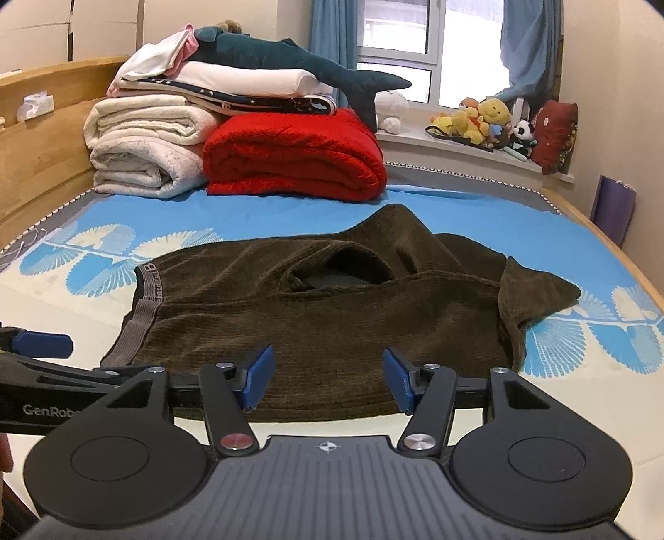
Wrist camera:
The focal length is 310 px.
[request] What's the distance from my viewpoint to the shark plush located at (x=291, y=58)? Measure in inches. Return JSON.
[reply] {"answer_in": 35.3}
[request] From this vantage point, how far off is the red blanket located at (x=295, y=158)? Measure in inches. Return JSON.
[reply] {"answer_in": 34.1}
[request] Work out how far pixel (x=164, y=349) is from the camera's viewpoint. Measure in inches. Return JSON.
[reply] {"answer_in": 15.7}
